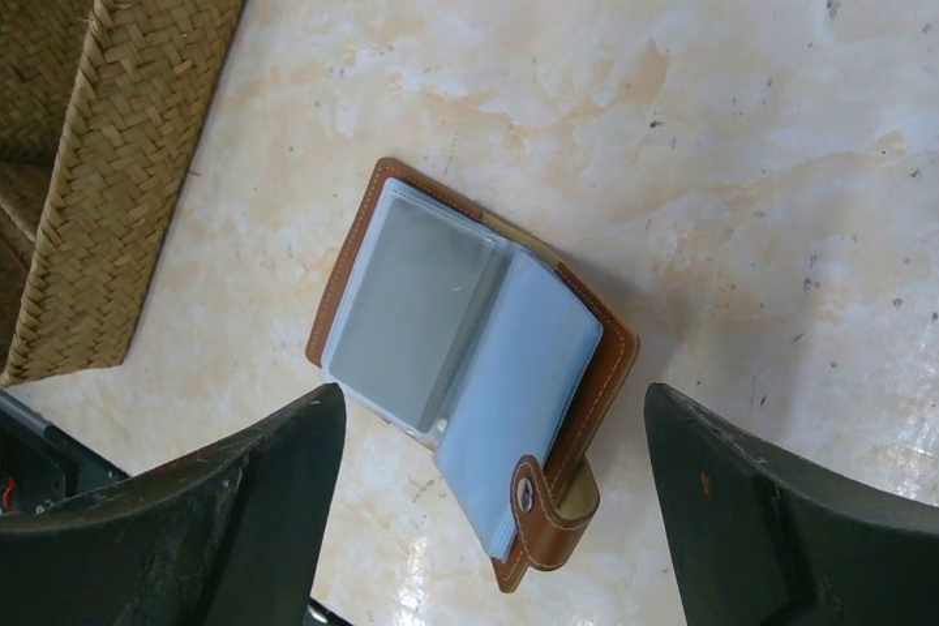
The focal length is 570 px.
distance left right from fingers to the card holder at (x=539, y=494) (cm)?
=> right by 1.1cm
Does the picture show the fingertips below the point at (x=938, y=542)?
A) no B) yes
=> A
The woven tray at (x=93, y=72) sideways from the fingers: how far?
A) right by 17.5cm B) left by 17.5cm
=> B
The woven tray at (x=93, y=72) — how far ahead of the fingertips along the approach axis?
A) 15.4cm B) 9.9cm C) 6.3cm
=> A
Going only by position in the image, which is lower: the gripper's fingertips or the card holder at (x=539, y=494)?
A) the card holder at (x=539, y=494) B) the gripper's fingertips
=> A
